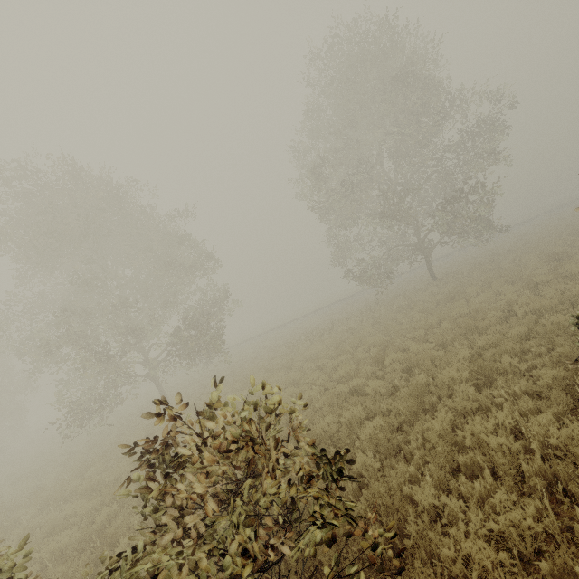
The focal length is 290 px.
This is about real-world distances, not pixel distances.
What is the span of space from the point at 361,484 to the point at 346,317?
1716 centimetres

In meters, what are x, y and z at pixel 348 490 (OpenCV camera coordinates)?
(1.04, 3.54, 5.09)

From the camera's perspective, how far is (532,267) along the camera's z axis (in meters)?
14.3

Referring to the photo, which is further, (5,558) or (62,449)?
(62,449)

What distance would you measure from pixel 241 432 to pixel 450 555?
8.82 feet

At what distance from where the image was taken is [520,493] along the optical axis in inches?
160

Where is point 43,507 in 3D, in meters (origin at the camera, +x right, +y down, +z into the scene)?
(-9.19, 8.18, 10.84)

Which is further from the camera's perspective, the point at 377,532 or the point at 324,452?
the point at 377,532

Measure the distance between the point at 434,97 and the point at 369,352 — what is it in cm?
1654

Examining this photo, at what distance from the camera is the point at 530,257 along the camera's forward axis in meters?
16.3

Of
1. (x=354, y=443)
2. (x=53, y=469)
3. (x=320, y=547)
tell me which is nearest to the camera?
(x=320, y=547)

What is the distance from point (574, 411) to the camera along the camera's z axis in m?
5.09

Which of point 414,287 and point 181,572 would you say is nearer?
point 181,572

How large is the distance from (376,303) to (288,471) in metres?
20.9

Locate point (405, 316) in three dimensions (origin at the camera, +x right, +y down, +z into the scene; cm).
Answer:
(653, 150, 1625)

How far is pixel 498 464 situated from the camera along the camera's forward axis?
434 centimetres

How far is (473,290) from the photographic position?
13984mm

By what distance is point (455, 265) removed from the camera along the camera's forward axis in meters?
27.3

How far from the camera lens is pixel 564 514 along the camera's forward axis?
11.8ft

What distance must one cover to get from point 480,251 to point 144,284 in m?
31.1

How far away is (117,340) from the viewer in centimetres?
1752

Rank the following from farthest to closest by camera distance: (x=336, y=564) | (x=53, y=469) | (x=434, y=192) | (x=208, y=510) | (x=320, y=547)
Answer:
(x=434, y=192) > (x=53, y=469) > (x=320, y=547) > (x=336, y=564) > (x=208, y=510)
